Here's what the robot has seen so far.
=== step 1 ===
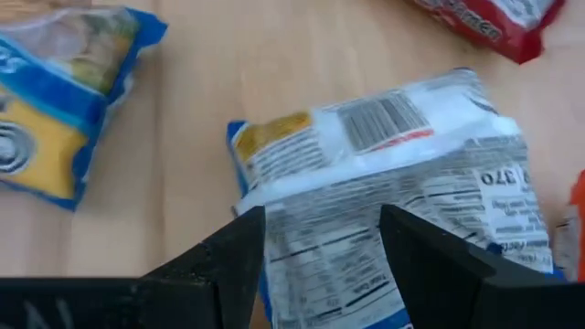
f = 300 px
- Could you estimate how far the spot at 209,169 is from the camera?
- 15.8 centimetres
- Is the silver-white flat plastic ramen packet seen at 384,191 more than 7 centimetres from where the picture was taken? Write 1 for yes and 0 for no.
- 1
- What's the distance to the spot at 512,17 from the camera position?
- 15.2 centimetres
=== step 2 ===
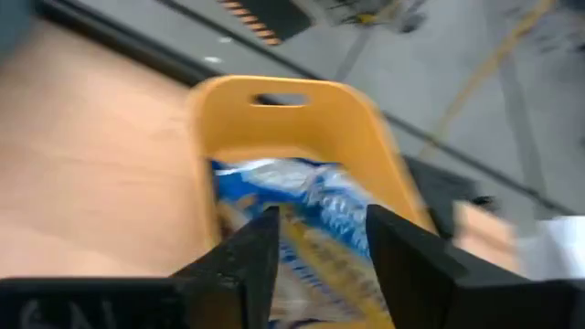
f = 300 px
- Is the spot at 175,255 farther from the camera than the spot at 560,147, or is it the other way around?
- The spot at 560,147
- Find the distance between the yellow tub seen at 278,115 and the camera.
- 23.7 centimetres
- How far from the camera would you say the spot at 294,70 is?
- 162.4 centimetres
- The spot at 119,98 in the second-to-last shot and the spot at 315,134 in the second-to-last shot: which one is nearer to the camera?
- The spot at 315,134 in the second-to-last shot
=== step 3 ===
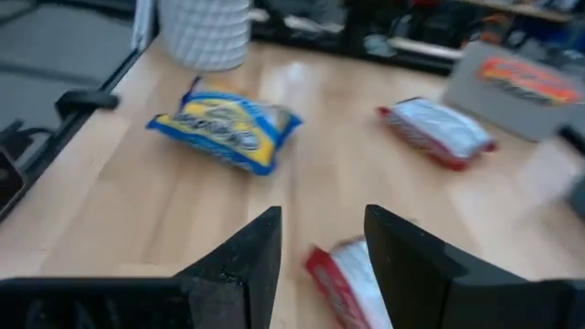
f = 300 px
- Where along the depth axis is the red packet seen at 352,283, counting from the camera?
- 20.5 centimetres
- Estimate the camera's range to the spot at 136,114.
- 34.1 centimetres
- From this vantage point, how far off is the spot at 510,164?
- 41.8 centimetres
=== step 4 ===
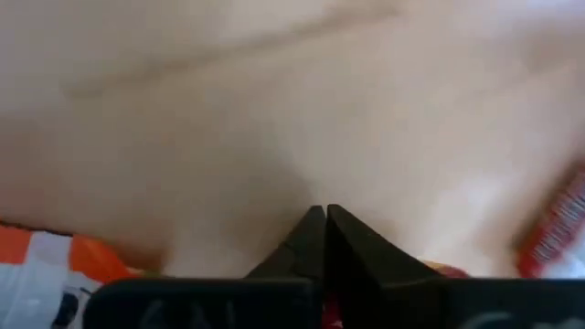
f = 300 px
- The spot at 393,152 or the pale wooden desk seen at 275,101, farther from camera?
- The spot at 393,152
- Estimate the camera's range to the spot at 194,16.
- 7.0 centimetres
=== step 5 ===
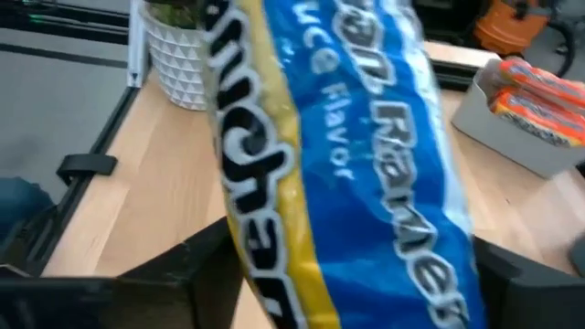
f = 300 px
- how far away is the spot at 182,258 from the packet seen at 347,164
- 4.2 centimetres
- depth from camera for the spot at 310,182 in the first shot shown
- 10.6 centimetres
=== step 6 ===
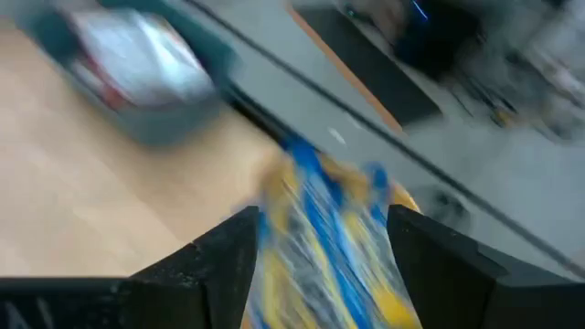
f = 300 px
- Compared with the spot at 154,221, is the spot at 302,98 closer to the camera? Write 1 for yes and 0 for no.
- 0
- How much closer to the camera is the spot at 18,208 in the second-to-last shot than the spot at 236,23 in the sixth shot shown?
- 174.0 centimetres
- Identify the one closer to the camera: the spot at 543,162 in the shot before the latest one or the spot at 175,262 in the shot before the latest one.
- The spot at 175,262 in the shot before the latest one
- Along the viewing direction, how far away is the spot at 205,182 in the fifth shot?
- 36.3 centimetres
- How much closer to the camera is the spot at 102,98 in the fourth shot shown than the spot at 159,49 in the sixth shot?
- 21.9 centimetres
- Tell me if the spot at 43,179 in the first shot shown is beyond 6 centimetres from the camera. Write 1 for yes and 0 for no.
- 1
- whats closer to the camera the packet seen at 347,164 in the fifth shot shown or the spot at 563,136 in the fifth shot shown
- The packet seen at 347,164 in the fifth shot shown
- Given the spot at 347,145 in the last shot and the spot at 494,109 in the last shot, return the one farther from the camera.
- The spot at 494,109 in the last shot
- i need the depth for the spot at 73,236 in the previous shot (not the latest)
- 29.8 centimetres
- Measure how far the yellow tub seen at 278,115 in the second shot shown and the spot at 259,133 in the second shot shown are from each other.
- 2.3 centimetres
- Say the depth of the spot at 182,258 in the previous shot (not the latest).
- 6.5 centimetres
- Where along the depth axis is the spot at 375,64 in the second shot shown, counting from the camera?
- 195.6 centimetres
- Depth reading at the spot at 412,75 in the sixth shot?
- 210.5 centimetres
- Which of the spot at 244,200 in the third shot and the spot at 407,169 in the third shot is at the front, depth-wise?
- The spot at 244,200 in the third shot
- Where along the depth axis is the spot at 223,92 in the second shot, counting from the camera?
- 19.8 centimetres
